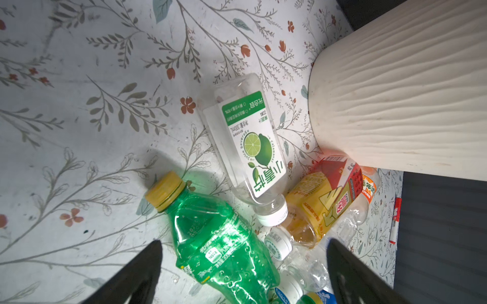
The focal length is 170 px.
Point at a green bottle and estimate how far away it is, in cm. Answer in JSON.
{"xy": [222, 254], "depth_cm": 15.8}
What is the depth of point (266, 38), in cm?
23.9
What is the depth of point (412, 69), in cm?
18.3
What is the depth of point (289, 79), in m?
0.268
